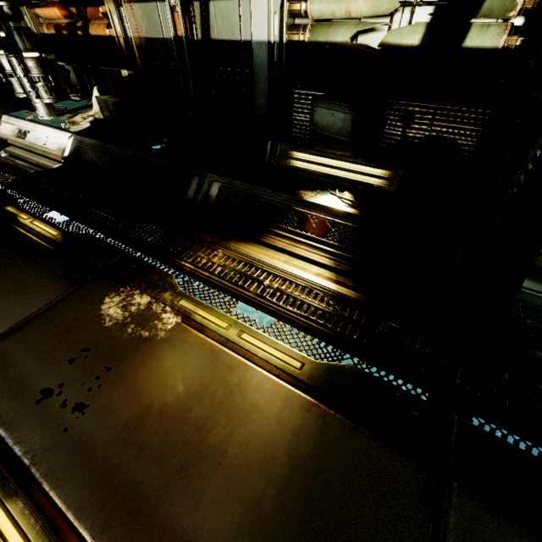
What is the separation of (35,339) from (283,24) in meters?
5.09

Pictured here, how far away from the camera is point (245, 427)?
193 cm

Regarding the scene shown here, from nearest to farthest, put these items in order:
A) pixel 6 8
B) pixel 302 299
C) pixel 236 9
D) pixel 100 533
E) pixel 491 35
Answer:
1. pixel 100 533
2. pixel 302 299
3. pixel 491 35
4. pixel 236 9
5. pixel 6 8

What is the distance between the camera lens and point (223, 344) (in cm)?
243

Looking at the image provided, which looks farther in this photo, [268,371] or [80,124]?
[80,124]

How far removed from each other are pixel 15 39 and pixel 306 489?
26.9 ft

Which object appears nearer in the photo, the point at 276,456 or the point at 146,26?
the point at 276,456

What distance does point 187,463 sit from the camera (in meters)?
1.78

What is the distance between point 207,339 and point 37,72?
6.79 metres

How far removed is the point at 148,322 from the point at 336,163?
3.00m

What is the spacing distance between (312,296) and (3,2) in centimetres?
733

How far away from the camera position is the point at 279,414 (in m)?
2.00

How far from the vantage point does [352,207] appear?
3.28m

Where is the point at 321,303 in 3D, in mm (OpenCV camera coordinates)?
(516, 334, 2773)

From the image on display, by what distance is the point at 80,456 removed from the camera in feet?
5.93

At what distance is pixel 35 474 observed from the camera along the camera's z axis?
174cm

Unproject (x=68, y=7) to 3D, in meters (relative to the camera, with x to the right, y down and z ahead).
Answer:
(-4.46, -5.81, 5.96)

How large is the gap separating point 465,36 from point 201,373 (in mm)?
4635

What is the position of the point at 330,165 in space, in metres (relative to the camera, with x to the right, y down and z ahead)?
(0.83, -1.46, 3.75)

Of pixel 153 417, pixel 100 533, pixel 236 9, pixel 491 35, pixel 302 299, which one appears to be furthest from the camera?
pixel 236 9

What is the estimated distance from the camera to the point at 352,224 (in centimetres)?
320

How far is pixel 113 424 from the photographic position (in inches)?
76.8

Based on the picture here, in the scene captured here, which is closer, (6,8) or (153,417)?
(153,417)
